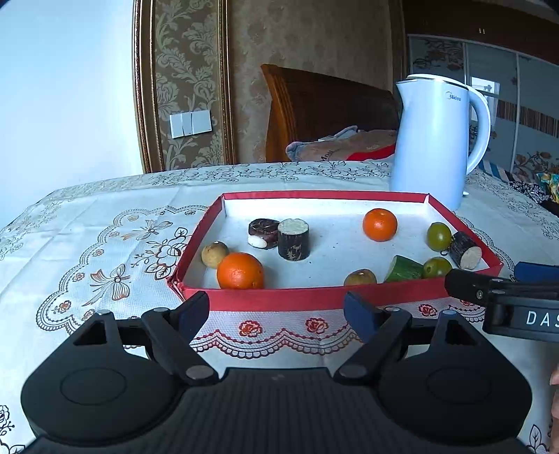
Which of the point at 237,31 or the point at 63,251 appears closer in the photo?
the point at 63,251

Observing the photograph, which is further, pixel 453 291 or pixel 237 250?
pixel 237 250

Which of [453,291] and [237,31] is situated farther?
[237,31]

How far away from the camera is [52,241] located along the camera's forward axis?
0.317m

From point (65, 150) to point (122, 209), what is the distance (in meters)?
0.558

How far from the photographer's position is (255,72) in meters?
1.080

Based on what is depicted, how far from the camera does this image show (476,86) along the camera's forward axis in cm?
220.1

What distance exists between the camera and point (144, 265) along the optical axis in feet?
0.886

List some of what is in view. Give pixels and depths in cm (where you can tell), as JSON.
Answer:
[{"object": "patterned lace tablecloth", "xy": [105, 244]}, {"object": "white electric kettle", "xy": [437, 140], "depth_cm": 35.4}, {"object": "wooden chair", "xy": [314, 108], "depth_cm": 130.4}, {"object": "red-rimmed shallow box", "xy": [280, 299], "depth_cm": 20.0}]

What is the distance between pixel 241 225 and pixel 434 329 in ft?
0.941

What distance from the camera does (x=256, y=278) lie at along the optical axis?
0.671ft

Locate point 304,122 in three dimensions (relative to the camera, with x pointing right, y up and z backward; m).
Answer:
(0.140, 0.559, -1.246)

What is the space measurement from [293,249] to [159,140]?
2.588 feet

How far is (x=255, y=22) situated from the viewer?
3.150 feet

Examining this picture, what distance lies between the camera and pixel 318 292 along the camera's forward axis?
19.5 centimetres

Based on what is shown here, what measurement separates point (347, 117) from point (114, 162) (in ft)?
4.606

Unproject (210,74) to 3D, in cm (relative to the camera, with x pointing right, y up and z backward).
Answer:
(-26.1, 62.7, -87.8)

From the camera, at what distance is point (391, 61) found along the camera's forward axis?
6.917ft
